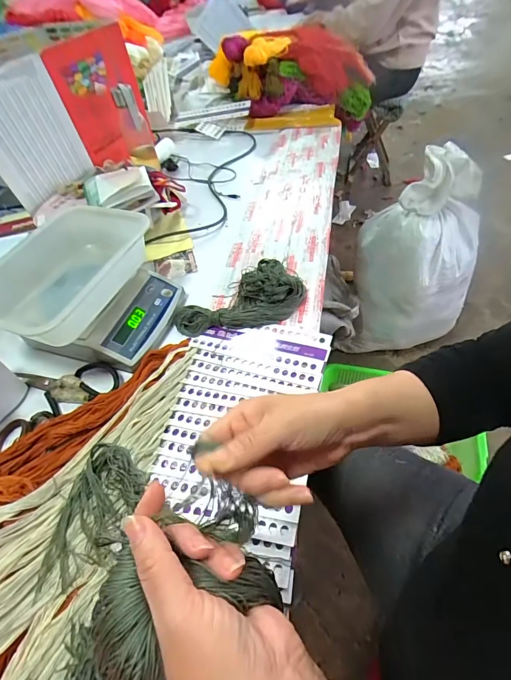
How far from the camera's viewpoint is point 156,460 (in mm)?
491

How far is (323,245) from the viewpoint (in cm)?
75.8

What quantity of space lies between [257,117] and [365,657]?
1.494 meters

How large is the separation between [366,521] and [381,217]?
3.093 feet

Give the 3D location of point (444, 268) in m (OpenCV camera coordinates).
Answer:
(0.537, -0.203, 1.043)

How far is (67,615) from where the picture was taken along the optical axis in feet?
1.266

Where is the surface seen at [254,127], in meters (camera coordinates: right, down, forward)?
(-0.004, -0.675, 1.163)

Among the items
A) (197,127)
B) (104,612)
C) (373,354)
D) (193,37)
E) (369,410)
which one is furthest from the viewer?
(193,37)

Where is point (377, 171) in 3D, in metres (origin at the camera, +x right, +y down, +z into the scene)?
(0.775, -1.072, 2.339)

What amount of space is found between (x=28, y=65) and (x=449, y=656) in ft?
3.578

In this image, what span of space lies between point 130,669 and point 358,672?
0.879 meters

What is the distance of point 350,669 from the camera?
0.797 meters

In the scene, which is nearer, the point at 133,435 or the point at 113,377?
the point at 133,435

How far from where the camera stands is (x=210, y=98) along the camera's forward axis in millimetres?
1237

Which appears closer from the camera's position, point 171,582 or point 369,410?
point 171,582

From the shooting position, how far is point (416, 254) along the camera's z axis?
1.008 m

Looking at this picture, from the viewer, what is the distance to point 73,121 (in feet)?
2.843

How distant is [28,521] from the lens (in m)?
0.433

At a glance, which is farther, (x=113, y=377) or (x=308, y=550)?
(x=308, y=550)

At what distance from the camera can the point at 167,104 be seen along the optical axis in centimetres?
120.7

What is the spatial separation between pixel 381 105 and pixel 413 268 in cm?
139.0

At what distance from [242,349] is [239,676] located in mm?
440

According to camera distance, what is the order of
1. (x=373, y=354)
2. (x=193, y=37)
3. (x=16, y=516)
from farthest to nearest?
(x=193, y=37) → (x=373, y=354) → (x=16, y=516)
